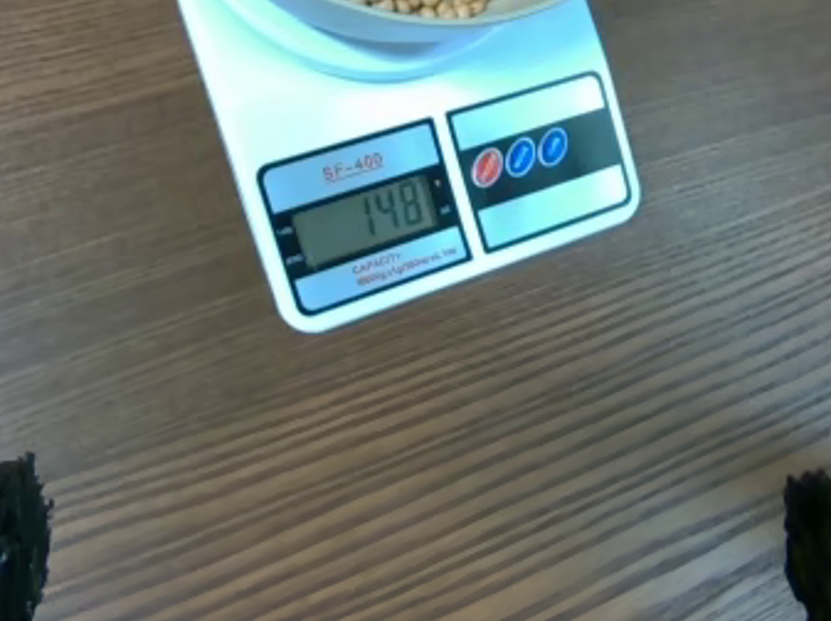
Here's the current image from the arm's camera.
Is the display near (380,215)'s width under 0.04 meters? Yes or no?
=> Yes.
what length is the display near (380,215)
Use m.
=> About 0.050 meters.
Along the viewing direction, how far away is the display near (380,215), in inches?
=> About 11.5 inches.
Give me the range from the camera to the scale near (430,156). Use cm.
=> About 29.8 centimeters.
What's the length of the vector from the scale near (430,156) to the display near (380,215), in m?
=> About 0.029 meters.
